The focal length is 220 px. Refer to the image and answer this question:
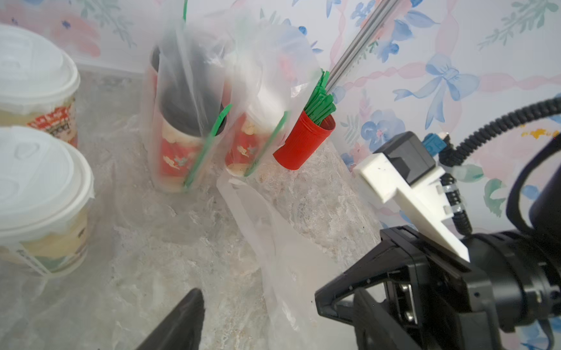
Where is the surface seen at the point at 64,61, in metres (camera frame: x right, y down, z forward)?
(-0.230, -0.114, 0.231)

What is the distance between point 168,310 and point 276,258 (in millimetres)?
202

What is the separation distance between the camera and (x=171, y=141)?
11.86 inches

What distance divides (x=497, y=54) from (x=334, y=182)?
1.590 ft

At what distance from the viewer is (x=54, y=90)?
0.218 metres

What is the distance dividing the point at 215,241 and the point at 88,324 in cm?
18.3

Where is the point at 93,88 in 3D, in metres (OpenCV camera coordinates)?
(-0.367, -0.159, 0.426)

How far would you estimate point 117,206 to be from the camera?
1.126ft

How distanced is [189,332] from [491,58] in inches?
30.27

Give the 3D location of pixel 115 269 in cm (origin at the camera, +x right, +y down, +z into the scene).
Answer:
(-22.9, 12.4, 30.3)

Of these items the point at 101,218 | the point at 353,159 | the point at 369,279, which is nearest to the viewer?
the point at 369,279

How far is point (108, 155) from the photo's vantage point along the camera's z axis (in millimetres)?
376

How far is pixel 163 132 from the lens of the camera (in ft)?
0.966

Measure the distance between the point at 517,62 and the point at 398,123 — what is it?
0.895 feet

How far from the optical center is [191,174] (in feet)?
1.195

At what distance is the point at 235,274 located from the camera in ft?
1.257

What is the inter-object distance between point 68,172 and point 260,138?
260mm

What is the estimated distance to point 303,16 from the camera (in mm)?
603

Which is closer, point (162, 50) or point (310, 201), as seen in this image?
point (162, 50)

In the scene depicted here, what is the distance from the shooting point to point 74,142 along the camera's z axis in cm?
29.2

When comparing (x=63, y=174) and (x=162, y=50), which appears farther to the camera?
(x=162, y=50)

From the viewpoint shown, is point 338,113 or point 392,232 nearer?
point 392,232

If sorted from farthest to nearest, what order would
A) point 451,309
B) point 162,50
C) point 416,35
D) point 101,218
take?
point 416,35 > point 101,218 > point 162,50 > point 451,309
